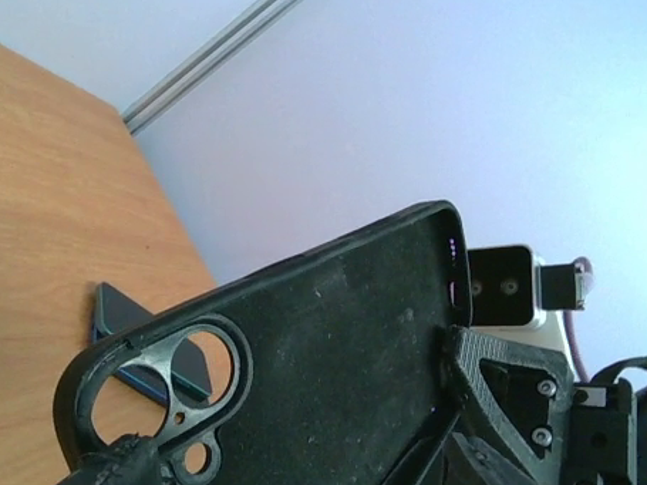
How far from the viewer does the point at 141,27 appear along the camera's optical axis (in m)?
0.755

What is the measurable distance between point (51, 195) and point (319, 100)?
16.45 inches

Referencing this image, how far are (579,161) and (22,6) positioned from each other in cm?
69.4

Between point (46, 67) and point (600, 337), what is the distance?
0.785 meters

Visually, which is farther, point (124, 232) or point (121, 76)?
point (121, 76)

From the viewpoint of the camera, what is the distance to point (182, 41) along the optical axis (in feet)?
2.703

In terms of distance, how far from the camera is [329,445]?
0.142m

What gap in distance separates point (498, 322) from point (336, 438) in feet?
0.528

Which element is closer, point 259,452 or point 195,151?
point 259,452

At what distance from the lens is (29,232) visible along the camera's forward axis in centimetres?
47.4

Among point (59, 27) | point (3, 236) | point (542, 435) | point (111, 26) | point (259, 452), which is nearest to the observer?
point (259, 452)

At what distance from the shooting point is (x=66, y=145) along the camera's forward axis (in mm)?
635

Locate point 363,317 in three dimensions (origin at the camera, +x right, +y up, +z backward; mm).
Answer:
(11, -22, -161)

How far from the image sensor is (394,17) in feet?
2.651

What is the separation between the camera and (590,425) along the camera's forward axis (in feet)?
0.772

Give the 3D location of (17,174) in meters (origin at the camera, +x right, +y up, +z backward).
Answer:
(-0.289, 0.065, -0.515)

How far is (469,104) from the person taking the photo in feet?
2.518

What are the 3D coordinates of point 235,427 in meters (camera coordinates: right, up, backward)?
(-0.019, -0.040, -0.116)

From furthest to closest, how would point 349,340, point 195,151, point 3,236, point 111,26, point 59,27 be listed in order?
point 195,151 > point 111,26 > point 59,27 > point 3,236 > point 349,340

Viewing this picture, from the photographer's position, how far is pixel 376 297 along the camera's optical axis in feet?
0.550

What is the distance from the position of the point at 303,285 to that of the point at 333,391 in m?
0.031

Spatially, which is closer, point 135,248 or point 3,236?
point 3,236
